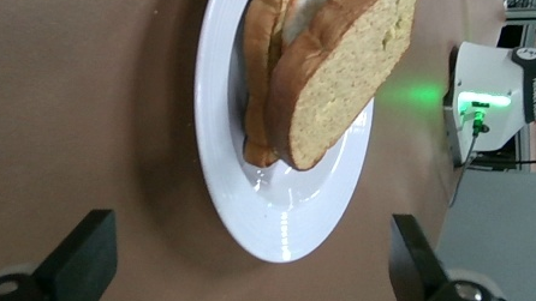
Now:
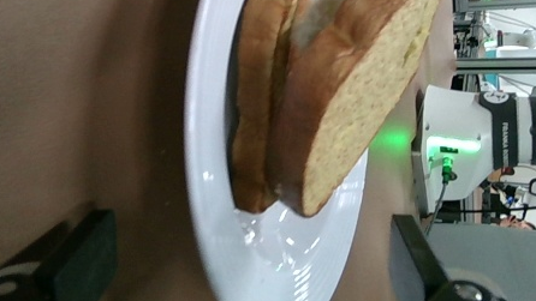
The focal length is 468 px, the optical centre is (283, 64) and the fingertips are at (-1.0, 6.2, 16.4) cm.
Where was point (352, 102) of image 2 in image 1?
[327, 87]
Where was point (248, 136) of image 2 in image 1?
[254, 110]
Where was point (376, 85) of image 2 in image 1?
[352, 71]
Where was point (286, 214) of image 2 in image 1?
[288, 167]
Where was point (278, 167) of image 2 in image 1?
[272, 136]
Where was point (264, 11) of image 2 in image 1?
[260, 18]
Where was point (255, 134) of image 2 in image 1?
[259, 110]
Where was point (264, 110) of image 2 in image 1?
[264, 92]
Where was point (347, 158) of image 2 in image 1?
[336, 125]
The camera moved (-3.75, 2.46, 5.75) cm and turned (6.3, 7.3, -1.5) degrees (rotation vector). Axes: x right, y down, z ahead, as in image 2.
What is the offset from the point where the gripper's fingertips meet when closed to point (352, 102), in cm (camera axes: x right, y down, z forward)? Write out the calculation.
Same point in image 1: (327, 87)
Lens distortion: small
Corrected for the turn = (327, 87) rotated by (-6.3, -7.3, 1.5) degrees = (266, 139)
Shift in x = 266 − 352 = -86 px
Pixels from centre = 266 − 283 = -17 px
Depth = (focal length × move right − pixels from centre × move ahead) / shift = (468 × (-3.75) − (-17) × 5.75) / (-86) = (-1755 − (-97.75)) / (-86) = -1657.25 / (-86) = 19.3 cm
Right of the camera = (x − centre x) × depth / focal length = (352 − 283) × 19.3 / 468 = 2.8 cm
Down from the camera = (y − centre y) × depth / focal length = (102 − 64) × 19.3 / 468 = 1.6 cm
Offset = (right, down, depth) − fingertips = (2.8, 1.6, 19.3) − (-1.0, 6.2, 16.4) = (3.8, -4.6, 2.9) cm
Would closing now pinch that exact spot? no
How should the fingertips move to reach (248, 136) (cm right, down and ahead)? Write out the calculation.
Same point in image 1: (254, 110)
Lens distortion: small
Corrected for the turn = (254, 110) rotated by (-6.3, -7.3, 1.5) degrees = (190, 162)
Shift in x = 190 − 248 = -58 px
Pixels from centre = 190 − 283 = -93 px
Depth = (focal length × move right − pixels from centre × move ahead) / shift = (468 × (-3.75) − (-93) × 5.75) / (-58) = (-1755 − (-534.75)) / (-58) = -1220.25 / (-58) = 21.0 cm
Right of the camera = (x − centre x) × depth / focal length = (248 − 283) × 21.0 / 468 = -1.6 cm
Down from the camera = (y − centre y) × depth / focal length = (136 − 64) × 21.0 / 468 = 3.2 cm
Offset = (right, down, depth) − fingertips = (-1.6, 3.2, 21.0) − (-1.0, 6.2, 16.4) = (-0.6, -3.0, 4.6) cm
Would closing now pinch that exact spot? no
